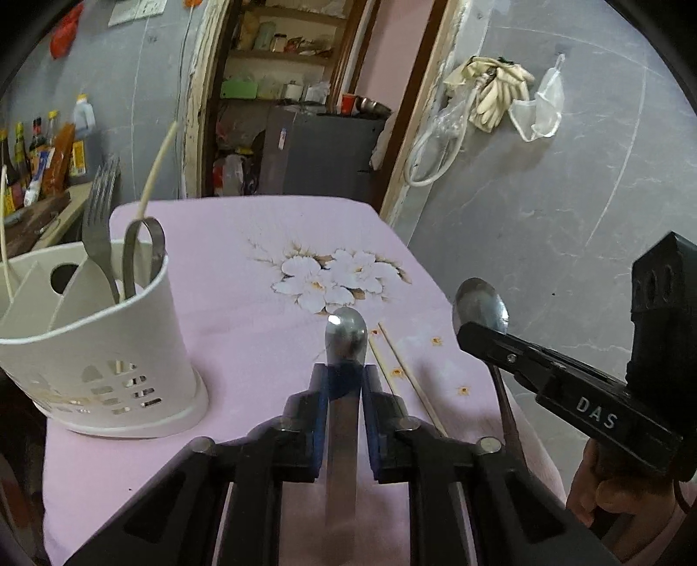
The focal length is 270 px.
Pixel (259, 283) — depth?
0.29 m
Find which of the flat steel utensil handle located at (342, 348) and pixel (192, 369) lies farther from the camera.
pixel (192, 369)
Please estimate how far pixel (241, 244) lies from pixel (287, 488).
0.29 m
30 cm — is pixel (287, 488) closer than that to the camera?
yes
